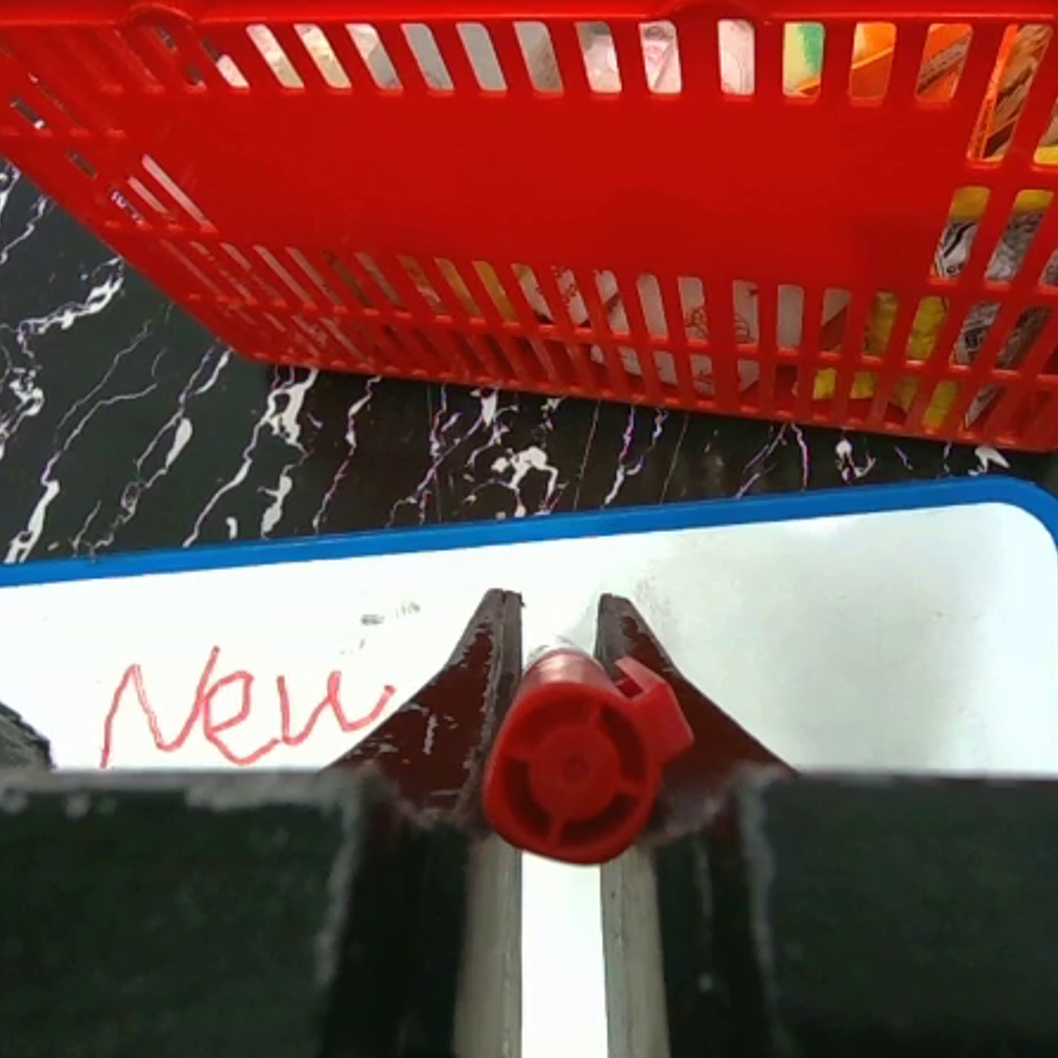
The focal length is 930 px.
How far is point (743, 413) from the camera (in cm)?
38.4
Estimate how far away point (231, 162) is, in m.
0.30
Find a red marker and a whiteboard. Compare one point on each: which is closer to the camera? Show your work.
Red marker: at (587, 741), depth ≈ 7.4 cm
Whiteboard: at (893, 625), depth ≈ 21.5 cm
Compare the depths: 7.4 < 21.5
Closer to the camera: red marker
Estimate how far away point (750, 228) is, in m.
0.27
